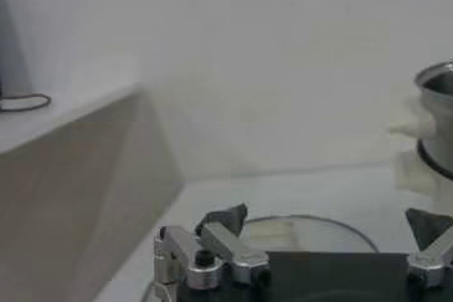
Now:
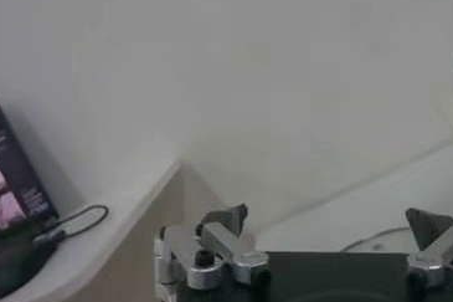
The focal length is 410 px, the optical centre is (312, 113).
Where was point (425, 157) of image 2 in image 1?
[366, 165]
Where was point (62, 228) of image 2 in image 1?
[0, 103]
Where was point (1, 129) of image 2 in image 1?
out of view
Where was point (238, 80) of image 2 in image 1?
[222, 30]
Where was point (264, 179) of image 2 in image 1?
[213, 132]
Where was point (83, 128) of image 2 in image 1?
[57, 20]
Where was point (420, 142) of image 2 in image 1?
[367, 150]
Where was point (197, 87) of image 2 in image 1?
[181, 22]
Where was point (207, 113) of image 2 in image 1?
[182, 50]
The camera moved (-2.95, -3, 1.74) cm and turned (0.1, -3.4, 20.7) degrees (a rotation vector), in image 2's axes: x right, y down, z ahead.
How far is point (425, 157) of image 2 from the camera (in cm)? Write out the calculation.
Match in image 1: (366, 165)
Lens distortion: small
Corrected for the turn = (366, 165) rotated by (-0.1, 3.4, -20.7) degrees = (406, 139)
Disparity in x = 406 − 425 = -19 px
Pixels from centre = 406 − 312 = 94 px
Depth = (focal length × move right − pixels from centre × move ahead) / disparity = (410 × (-2.95) − 94 × 1.74) / (-19) = (-1209.5 − 163.56) / (-19) = -1373.06 / (-19) = 72.3 cm
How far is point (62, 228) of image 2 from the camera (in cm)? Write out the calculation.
Match in image 1: (0, 103)
Lens distortion: too large to triangulate
Depth ≈ 66.6 cm
